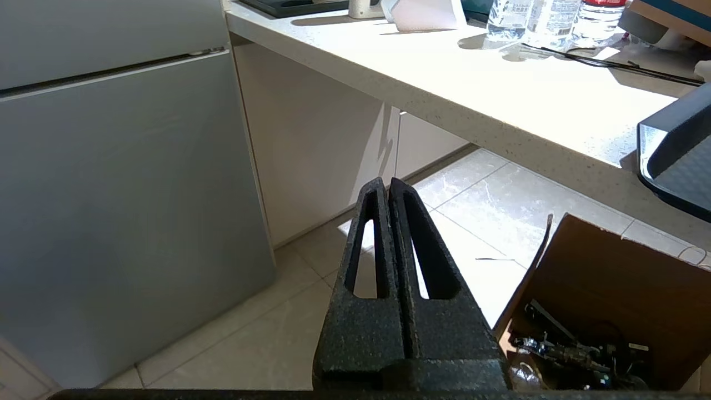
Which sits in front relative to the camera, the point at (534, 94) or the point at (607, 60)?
the point at (534, 94)
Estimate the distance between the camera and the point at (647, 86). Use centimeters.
about 46.9 cm
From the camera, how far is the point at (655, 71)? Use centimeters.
about 51.2 cm
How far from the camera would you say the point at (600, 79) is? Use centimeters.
about 49.4 cm
